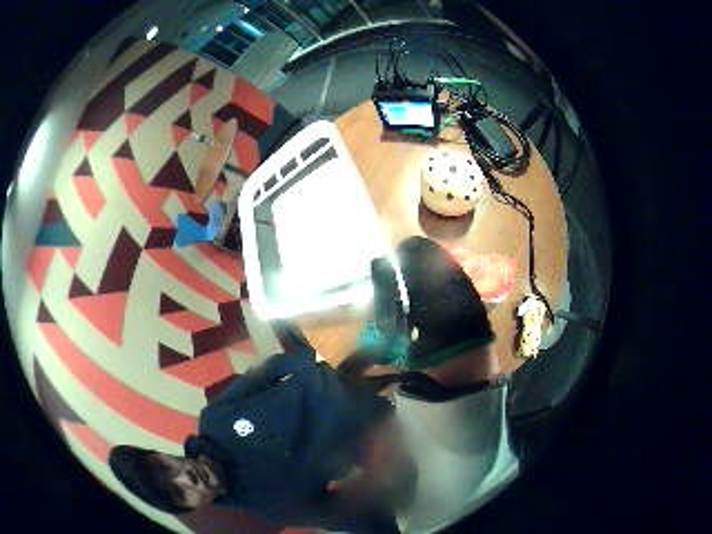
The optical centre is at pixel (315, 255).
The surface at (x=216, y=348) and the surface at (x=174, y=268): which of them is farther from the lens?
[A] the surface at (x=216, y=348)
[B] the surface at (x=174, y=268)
[B] the surface at (x=174, y=268)
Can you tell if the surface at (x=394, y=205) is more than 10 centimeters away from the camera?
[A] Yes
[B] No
[A] Yes
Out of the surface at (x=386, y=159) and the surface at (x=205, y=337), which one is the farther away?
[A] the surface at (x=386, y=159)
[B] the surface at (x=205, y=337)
[B] the surface at (x=205, y=337)
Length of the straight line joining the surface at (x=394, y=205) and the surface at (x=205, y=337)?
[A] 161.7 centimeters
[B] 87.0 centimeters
[A] 161.7 centimeters
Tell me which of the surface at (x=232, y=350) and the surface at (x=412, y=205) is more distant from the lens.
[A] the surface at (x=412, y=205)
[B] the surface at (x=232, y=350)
[B] the surface at (x=232, y=350)
